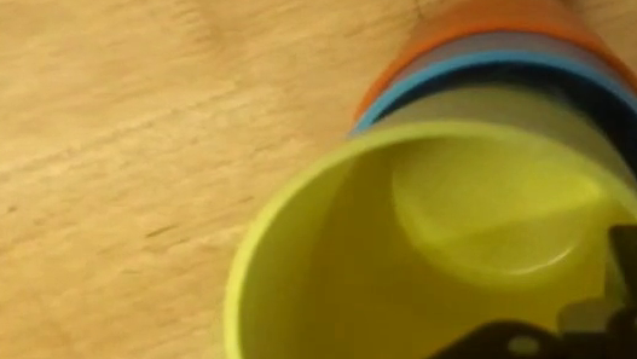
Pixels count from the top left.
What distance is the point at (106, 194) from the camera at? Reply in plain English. The z-distance from the camera to the point at (106, 194) is 32.0 centimetres.
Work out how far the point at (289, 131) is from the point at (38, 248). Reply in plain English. Straight-line distance, the point at (289, 131) to the point at (38, 248): 9.9 centimetres.
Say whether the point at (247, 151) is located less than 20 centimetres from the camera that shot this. No
